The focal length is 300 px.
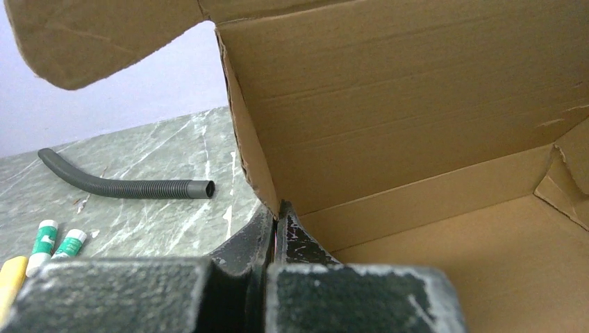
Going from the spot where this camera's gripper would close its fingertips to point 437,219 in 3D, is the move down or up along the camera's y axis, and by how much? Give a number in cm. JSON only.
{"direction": "down", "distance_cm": 2.9}

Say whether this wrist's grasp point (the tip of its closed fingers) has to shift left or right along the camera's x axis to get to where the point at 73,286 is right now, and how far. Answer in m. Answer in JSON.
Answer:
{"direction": "left", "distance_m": 0.018}

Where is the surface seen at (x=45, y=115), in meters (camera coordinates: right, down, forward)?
(-0.468, -0.100, 0.559)

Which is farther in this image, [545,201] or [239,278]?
[545,201]

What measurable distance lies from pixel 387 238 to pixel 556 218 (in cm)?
14.5

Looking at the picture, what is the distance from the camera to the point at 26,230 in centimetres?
40.8

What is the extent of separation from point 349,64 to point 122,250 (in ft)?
1.126

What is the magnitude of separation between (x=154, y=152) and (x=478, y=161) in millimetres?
463

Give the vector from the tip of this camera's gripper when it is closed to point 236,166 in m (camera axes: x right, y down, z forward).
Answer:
(-0.075, -0.020, 0.277)

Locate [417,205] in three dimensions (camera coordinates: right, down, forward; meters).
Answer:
(0.104, 0.031, 0.253)

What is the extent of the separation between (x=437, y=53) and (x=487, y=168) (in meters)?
0.149

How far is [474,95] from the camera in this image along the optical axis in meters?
0.167

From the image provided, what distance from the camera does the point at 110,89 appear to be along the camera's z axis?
0.542m

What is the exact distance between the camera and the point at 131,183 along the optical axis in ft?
1.321

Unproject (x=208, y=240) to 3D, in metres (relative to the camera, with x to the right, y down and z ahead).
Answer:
(-0.096, 0.080, 0.335)

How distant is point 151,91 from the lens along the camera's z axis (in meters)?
0.552

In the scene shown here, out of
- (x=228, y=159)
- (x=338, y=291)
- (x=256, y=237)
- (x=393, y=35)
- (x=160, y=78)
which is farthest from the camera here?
(x=160, y=78)

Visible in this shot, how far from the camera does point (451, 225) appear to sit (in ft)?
0.879

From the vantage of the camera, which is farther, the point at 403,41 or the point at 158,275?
the point at 403,41

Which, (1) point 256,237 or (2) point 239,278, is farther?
(1) point 256,237

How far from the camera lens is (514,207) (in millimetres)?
271

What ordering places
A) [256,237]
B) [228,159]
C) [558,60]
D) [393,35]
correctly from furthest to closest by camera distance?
1. [228,159]
2. [558,60]
3. [393,35]
4. [256,237]

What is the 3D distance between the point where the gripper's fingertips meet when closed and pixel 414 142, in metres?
0.098

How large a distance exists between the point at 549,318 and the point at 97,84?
0.674 metres

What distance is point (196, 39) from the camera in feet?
1.656

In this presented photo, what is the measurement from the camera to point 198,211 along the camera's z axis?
0.372 metres

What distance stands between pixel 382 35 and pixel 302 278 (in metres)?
0.116
